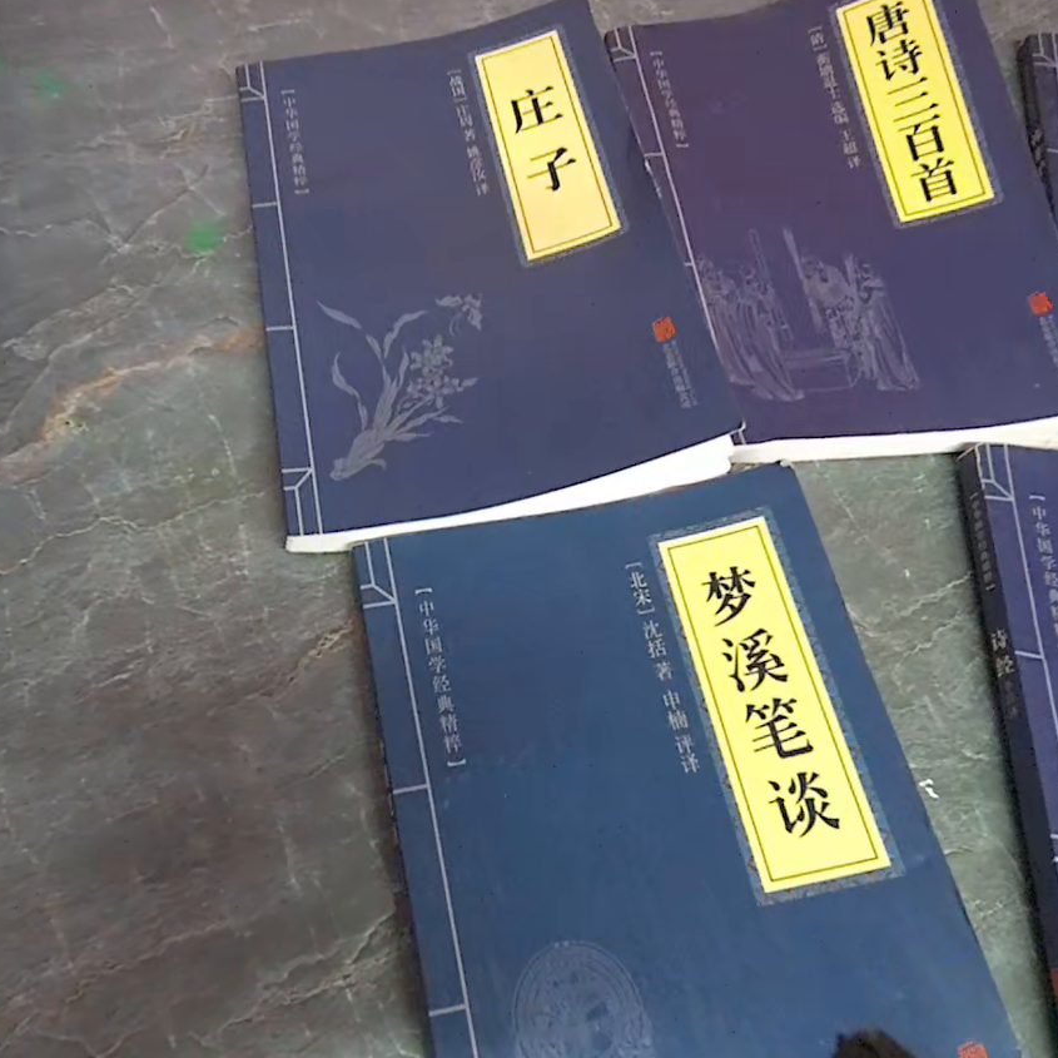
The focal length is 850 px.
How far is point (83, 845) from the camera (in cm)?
21.4
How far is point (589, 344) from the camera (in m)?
0.254
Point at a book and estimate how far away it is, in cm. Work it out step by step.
Location: (629, 832)
Endpoints: (421, 966), (950, 868)
Apparent size = √((950 - 421)² + (966 - 868)²) = 538 px
Actual size ≈ 12.9 cm
Depth = focal length × actual size / apparent size = 850 × 12.9 / 538 = 20.4 cm
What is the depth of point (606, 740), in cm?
22.4
